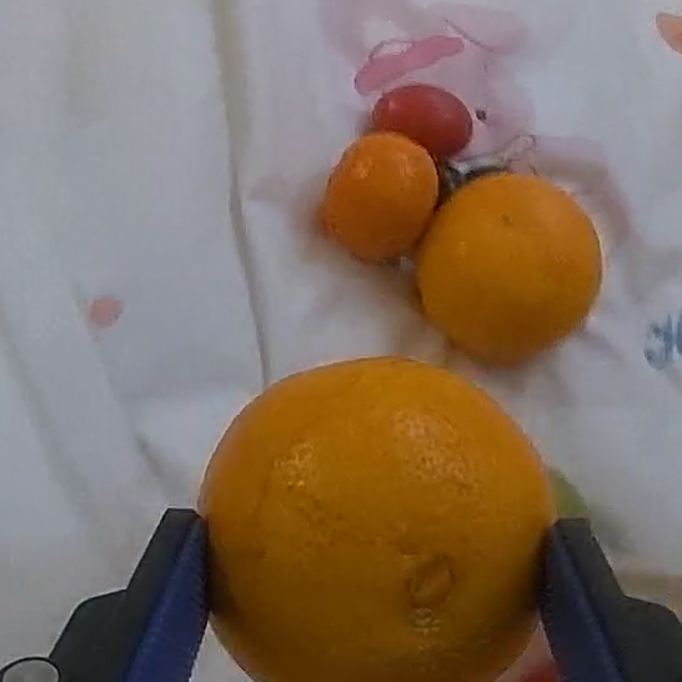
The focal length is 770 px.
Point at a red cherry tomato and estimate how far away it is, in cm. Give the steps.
Location: (420, 113)
Endpoints: (381, 97), (470, 137)
Size in the image = sqrt((470 - 381)**2 + (137 - 97)**2) = 98 px
Real size ~ 3.7 cm
Distance = focal length * real size / size in the image = 770 * 3.7 / 98 = 29.1 cm
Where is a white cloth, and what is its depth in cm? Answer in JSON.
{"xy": [31, 11], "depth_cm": 26.6}
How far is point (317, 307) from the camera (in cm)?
25.4
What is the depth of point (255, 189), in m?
0.26
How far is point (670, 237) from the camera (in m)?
0.30
